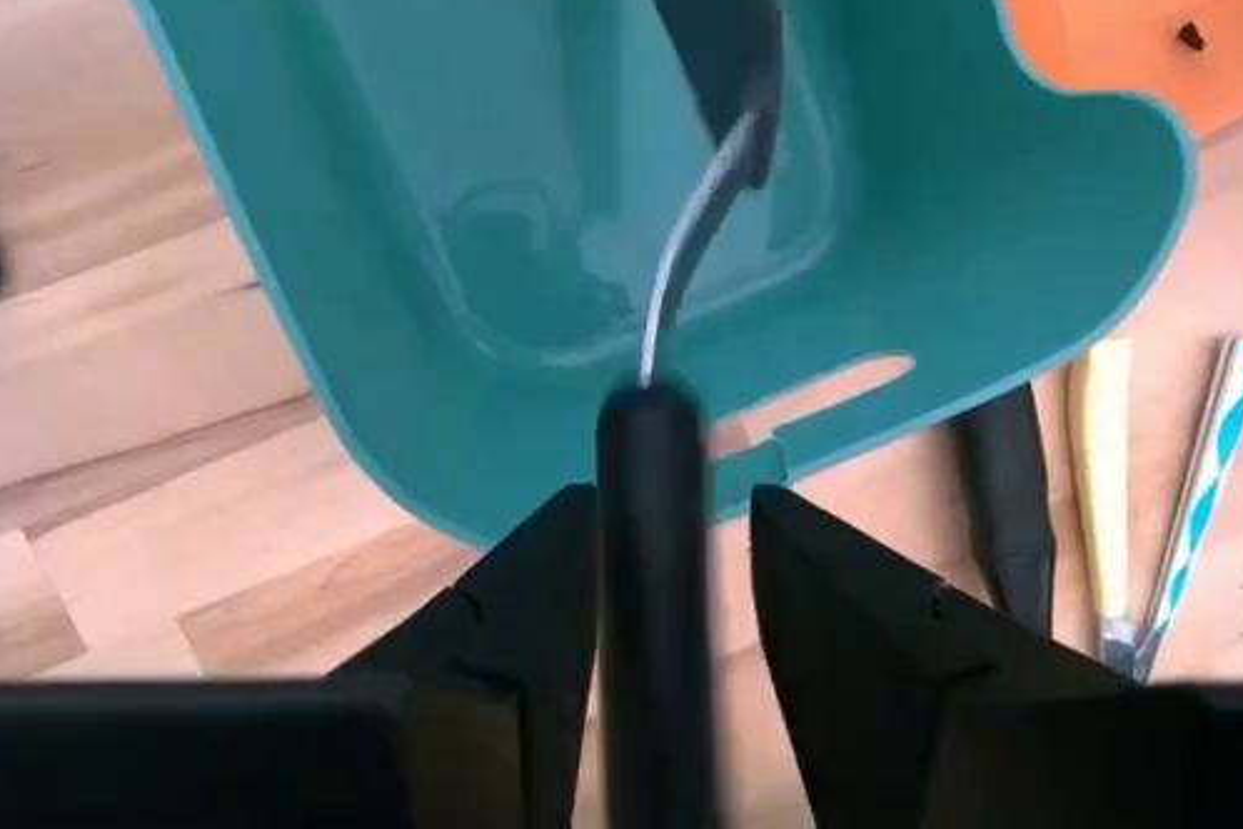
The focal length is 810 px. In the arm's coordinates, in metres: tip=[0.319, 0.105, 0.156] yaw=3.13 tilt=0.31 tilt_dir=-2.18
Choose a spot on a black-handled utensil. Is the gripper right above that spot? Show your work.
Black-handled utensil: at (650, 470)
Where the gripper would land: (677, 527)
Gap right in the image ≈ -0.005 m
Gap up in the image ≈ 0.009 m
Image right, in the arm's axes = (cos(yaw), sin(yaw)) = (cos(3.13), sin(3.13)) = (-1.000, 0.012)
Image up, in the arm's axes = (-sin(yaw), cos(yaw)) = (-0.012, -1.000)
Move = gap right × image right + gap up × image up = -0.005 × (-1.000, 0.012) + 0.009 × (-0.012, -1.000) = (0.005, -0.009) m
New position = tip + move = (0.319, 0.105) + (0.005, -0.009) = (0.324, 0.096) m
Length of the move = √(0.005² + (-0.009)²) = 0.010 m
Lined up (within 0.02 m)? 0.010 < 0.02, so yes
